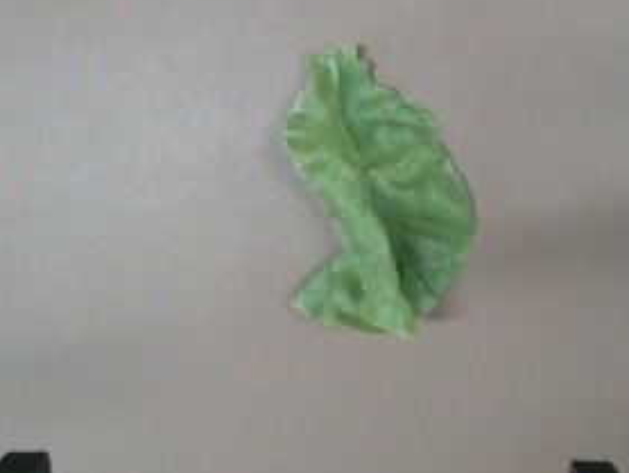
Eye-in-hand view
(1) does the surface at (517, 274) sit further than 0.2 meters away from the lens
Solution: Yes.
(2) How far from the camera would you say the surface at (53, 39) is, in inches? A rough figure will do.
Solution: It's about 18 inches away.
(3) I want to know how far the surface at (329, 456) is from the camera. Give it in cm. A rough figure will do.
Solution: It's roughly 47 centimeters from the lens.
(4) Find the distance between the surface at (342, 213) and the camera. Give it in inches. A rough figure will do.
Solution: Roughly 17 inches from the viewpoint.
